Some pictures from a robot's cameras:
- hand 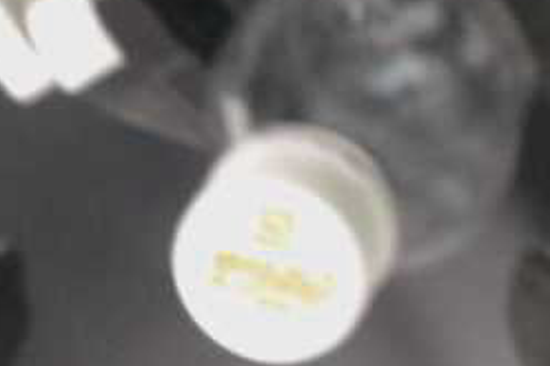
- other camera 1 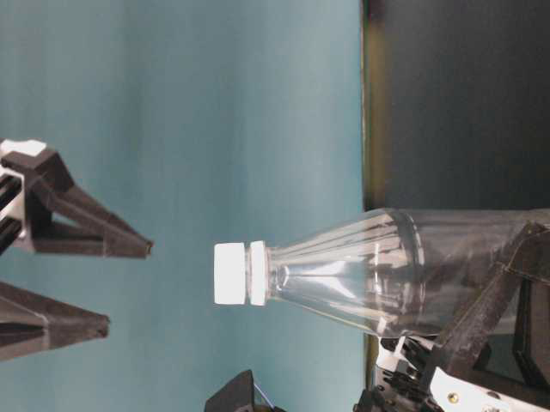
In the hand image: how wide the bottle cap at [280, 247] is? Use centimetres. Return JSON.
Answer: {"answer_cm": 3.1}
